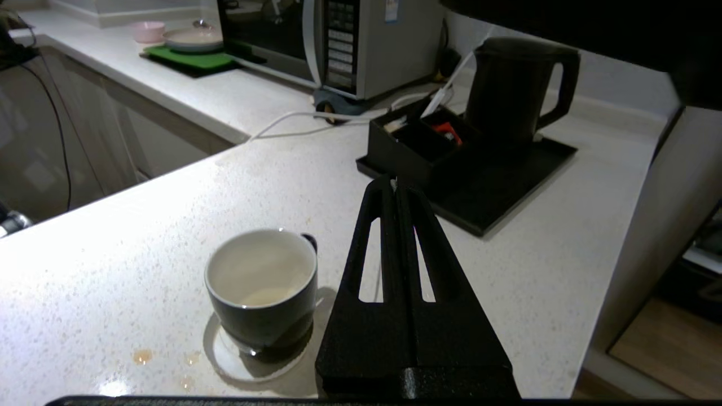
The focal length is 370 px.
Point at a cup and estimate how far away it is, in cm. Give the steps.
Pixel: (262, 269)
Edges: (261, 230), (261, 358)
Size in pixels = 358 - 230 = 128 px
Real size ≈ 11.1 cm
Distance = focal length · real size / size in pixels = 370 · 11.1 / 128 = 32.1 cm
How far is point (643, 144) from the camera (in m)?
0.736
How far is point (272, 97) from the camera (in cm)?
85.4
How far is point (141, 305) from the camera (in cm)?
37.8
